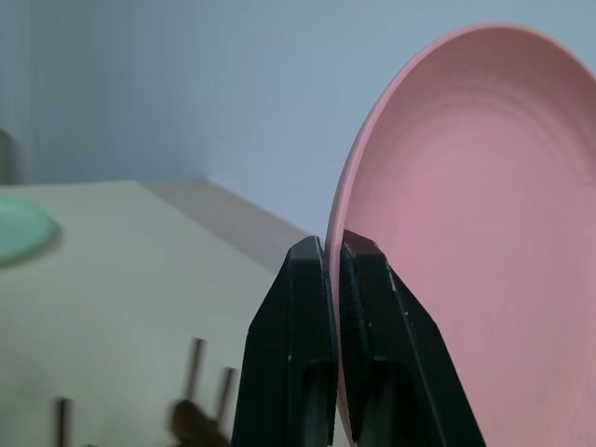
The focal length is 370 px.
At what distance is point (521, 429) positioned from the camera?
139 mm

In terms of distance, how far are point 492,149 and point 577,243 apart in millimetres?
64

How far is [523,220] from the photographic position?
150mm

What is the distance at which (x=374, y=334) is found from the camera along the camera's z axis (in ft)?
0.207

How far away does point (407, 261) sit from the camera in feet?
0.414

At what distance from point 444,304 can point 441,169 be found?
1.91 inches

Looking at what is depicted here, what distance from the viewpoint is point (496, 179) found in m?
0.145

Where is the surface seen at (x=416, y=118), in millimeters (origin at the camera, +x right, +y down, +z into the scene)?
(42, -36, 125)

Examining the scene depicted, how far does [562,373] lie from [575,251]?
0.053 m

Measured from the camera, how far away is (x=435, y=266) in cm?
13.0

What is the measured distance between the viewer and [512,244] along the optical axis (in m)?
0.145

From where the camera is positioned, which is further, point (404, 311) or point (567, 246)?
point (567, 246)

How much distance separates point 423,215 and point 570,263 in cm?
8.3

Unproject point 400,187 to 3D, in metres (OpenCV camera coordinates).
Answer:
(0.037, -0.012, 0.126)

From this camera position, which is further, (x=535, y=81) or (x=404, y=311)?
(x=535, y=81)

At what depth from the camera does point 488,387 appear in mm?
137

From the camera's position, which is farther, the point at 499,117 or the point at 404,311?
the point at 499,117

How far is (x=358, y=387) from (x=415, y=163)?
3.40 inches

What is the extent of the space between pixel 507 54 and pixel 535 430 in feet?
0.470

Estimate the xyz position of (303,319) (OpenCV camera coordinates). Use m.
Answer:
(0.002, 0.017, 0.065)

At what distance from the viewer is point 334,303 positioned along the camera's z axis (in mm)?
81
